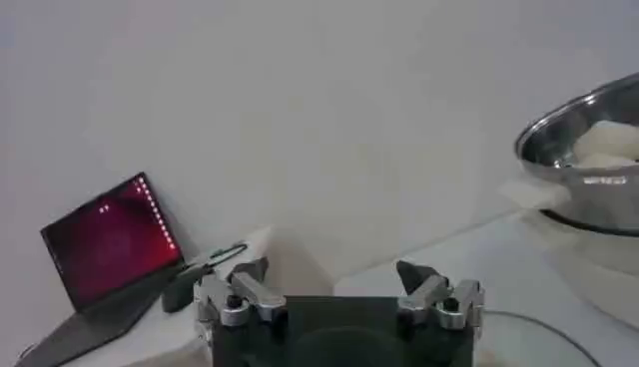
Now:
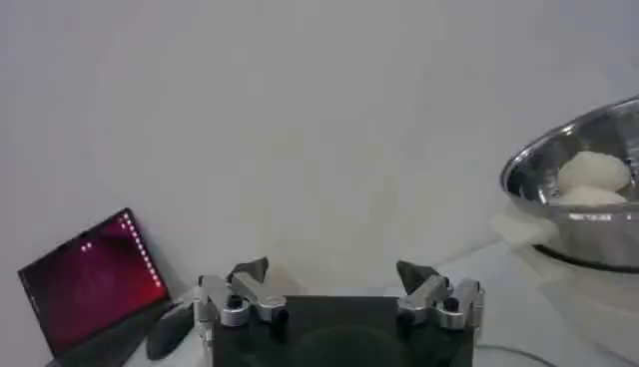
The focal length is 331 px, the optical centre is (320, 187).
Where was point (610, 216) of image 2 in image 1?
[625, 179]
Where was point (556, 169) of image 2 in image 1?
[573, 139]
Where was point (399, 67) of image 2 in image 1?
[417, 33]
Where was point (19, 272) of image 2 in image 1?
[41, 232]
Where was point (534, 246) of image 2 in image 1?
[543, 212]
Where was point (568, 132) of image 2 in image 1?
[590, 101]
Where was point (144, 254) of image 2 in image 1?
[159, 217]
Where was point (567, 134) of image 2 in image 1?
[589, 103]
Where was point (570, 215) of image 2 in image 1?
[585, 180]
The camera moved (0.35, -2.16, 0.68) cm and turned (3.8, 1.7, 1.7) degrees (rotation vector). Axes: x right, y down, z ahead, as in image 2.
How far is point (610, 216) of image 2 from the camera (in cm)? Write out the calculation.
In image 1: (625, 179)
Lens distortion: small
Without the rotation = (625, 179) rotated by (-3.8, -1.7, -1.7) degrees = (607, 192)
Parallax in y = 192 − 216 = -24 px
Pixels from centre = 192 − 187 = 5 px
Depth = (focal length × move down − pixels from centre × move ahead) / parallax = (331 × (-2.16) − 5 × 0.68) / (-24) = (-714.96 − 3.4) / (-24) = -718.36 / (-24) = 29.9 cm
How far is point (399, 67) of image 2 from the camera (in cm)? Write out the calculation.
In image 1: (417, 33)
Lens distortion: small
Without the rotation = (417, 33) rotated by (-3.8, -1.7, -1.7) degrees = (400, 57)
Parallax in y = 57 − 67 = -10 px
Pixels from centre = 57 − 187 = -130 px
Depth = (focal length × move down − pixels from centre × move ahead) / parallax = (331 × (-2.16) − (-130) × 0.68) / (-10) = (-714.96 − (-88.4)) / (-10) = -626.56 / (-10) = 62.7 cm
